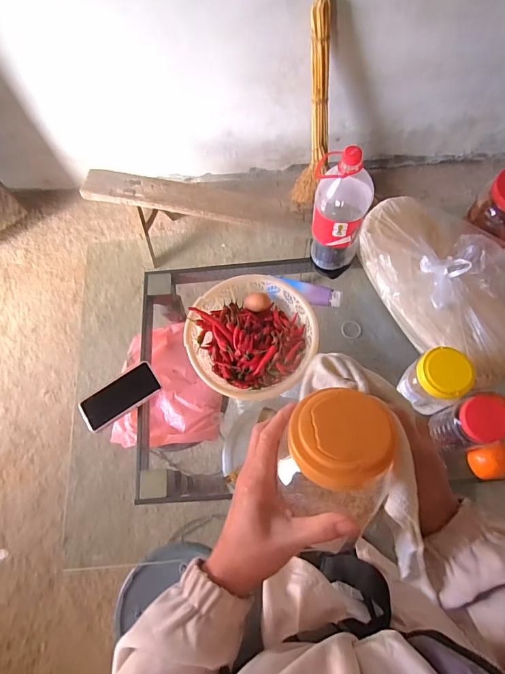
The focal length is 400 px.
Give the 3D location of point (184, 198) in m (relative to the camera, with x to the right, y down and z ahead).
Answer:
(-0.230, -0.471, 1.376)

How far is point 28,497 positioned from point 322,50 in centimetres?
169.6

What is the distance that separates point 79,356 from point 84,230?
593 millimetres

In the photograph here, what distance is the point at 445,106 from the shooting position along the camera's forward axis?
4.952ft

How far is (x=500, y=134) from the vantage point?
5.324ft

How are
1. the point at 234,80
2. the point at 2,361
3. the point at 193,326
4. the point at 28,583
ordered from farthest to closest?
1. the point at 2,361
2. the point at 234,80
3. the point at 28,583
4. the point at 193,326

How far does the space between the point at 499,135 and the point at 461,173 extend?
0.19 metres

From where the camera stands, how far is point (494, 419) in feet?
2.05

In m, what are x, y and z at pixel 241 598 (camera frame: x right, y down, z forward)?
(-0.009, 0.222, 0.344)

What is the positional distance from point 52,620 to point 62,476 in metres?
0.41

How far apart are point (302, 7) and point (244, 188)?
719mm

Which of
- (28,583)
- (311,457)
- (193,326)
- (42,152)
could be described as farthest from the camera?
(42,152)

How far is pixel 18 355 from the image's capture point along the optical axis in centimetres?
153.5

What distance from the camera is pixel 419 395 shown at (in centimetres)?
74.7

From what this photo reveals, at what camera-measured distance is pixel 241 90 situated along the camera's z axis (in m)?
1.41

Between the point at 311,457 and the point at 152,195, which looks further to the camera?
the point at 152,195

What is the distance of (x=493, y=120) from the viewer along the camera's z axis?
1569 millimetres

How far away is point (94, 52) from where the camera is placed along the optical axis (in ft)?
4.62

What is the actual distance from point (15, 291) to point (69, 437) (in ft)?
2.21

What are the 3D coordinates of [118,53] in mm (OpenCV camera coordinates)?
(-469, -990, 1413)

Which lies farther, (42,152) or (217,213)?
(42,152)

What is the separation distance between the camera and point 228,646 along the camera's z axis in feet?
1.07

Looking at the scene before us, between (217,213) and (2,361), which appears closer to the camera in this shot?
(217,213)
